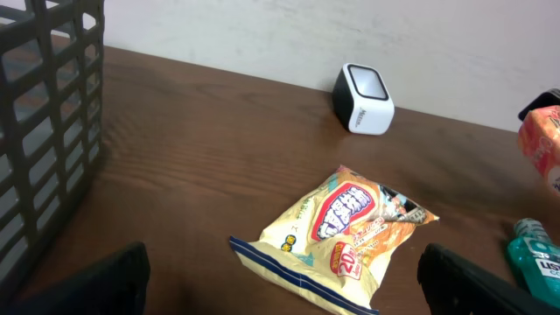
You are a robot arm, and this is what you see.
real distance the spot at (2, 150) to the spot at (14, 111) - 2.0cm.
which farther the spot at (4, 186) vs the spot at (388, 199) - The spot at (388, 199).
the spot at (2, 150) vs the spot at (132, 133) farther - The spot at (132, 133).
